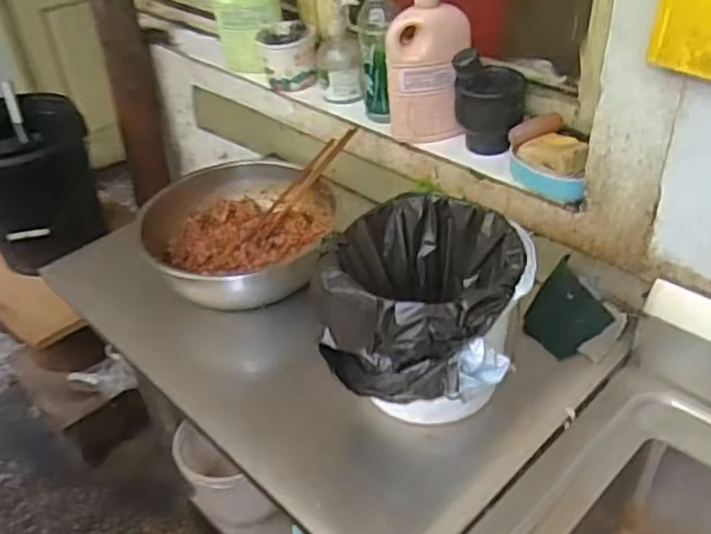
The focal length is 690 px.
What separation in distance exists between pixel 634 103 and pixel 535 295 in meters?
0.285

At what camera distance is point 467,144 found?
1068 mm

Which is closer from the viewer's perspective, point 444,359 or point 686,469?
point 444,359

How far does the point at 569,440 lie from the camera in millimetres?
812

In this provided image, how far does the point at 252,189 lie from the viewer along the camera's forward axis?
3.846 ft

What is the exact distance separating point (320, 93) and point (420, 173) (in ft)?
0.893

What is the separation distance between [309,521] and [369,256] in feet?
1.015

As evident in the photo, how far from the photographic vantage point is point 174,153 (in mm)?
1696

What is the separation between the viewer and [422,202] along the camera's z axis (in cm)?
85.0

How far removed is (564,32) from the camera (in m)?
0.991

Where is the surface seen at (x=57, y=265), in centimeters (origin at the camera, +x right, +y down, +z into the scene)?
(-50.3, -0.2, 115.7)

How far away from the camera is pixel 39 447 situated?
1817 mm

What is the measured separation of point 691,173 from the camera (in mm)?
781

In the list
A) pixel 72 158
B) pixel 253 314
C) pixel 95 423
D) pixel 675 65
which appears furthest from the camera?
pixel 95 423

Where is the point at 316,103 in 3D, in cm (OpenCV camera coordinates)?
(-7.1, -29.9, 125.7)

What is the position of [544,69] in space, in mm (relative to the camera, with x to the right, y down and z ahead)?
(291, -303, 1055)

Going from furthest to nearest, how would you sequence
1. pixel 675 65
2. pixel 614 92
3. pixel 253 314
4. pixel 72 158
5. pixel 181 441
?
pixel 72 158
pixel 181 441
pixel 253 314
pixel 614 92
pixel 675 65

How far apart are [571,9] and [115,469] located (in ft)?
4.818

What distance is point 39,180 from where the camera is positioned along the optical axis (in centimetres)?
148.9

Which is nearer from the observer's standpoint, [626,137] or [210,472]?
[626,137]

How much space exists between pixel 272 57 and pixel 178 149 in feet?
1.760

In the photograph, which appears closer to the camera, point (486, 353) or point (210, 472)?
point (486, 353)

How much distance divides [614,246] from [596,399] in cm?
20.1
